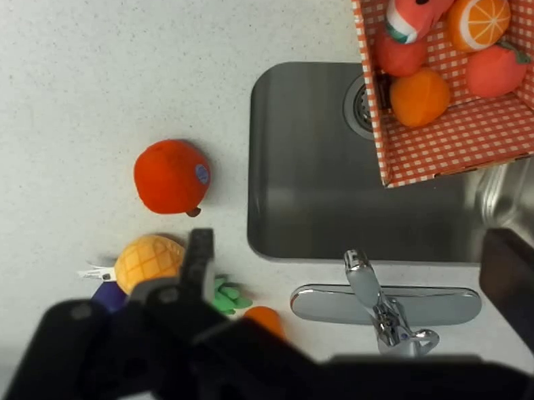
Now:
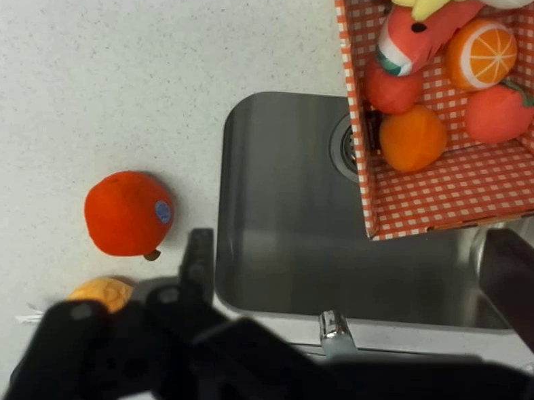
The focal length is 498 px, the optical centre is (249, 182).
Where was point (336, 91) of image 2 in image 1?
[349, 58]
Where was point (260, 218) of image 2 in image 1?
[280, 177]
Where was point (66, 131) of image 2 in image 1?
[111, 108]
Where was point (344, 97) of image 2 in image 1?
[357, 64]
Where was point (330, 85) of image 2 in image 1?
[344, 53]
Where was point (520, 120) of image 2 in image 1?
[514, 75]
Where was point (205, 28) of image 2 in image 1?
[230, 8]
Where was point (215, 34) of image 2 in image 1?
[240, 13]
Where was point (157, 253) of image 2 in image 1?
[198, 210]
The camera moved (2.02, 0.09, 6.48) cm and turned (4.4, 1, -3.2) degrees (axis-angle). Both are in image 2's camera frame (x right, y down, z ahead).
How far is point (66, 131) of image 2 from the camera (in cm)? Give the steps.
Match in image 1: (111, 108)
Lens distortion: small
With the camera's turn undone = (111, 108) rotated by (-4.4, -1, 3.2) degrees = (106, 139)
Parallax in x = 106 − 66 = 40 px
Pixels from centre = 106 − 249 = -143 px
Depth = (focal length × move right − pixels from centre × move ahead) / parallax = (498 × 2.02 − (-143) × 6.48) / 40 = (1005.96 − (-926.64)) / 40 = 1932.6 / 40 = 48.3 cm
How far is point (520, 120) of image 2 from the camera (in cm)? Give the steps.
Match in image 1: (514, 75)
Lens distortion: small
With the camera's turn undone = (514, 75) rotated by (-4.4, -1, 3.2) degrees = (504, 130)
Parallax in x = 504 − 520 = -16 px
Pixels from centre = 504 − 249 = 255 px
Depth = (focal length × move right − pixels from centre × move ahead) / parallax = (498 × 2.02 − 255 × 6.48) / (-16) = (1005.96 − 1652.4) / (-16) = -646.44 / (-16) = 40.4 cm
